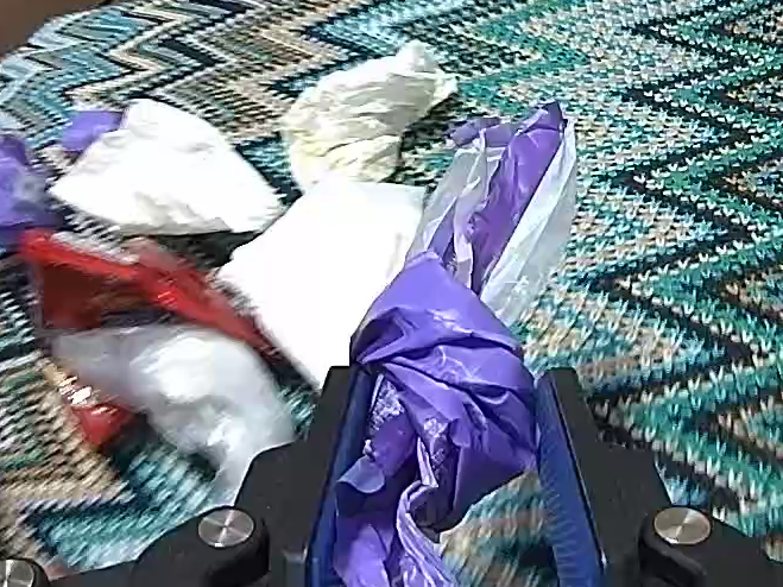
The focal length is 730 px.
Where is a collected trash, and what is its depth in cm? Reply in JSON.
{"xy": [346, 125], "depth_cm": 26.3}
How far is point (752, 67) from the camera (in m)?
0.26
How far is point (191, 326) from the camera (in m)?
0.20
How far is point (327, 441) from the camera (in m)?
0.10
